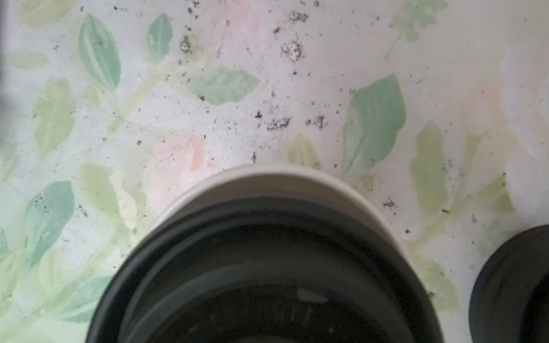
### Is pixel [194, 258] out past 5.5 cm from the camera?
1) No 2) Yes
2)

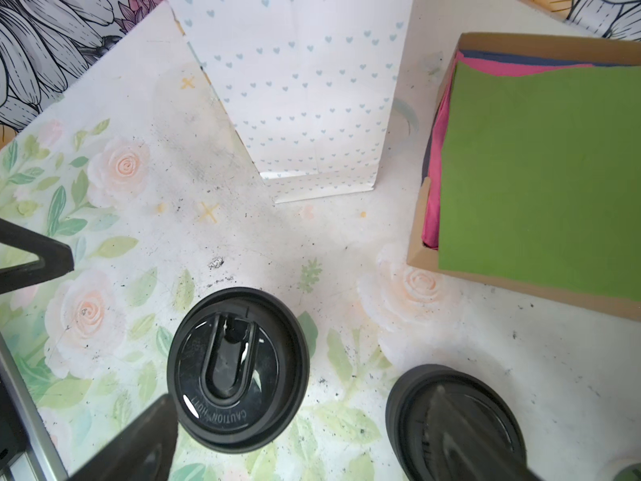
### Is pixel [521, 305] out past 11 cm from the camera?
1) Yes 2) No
1)

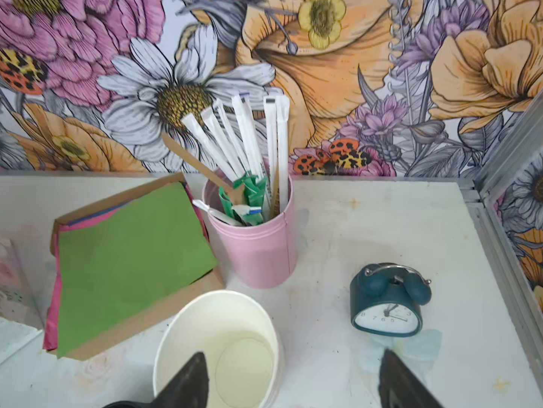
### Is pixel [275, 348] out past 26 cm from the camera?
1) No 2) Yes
1)

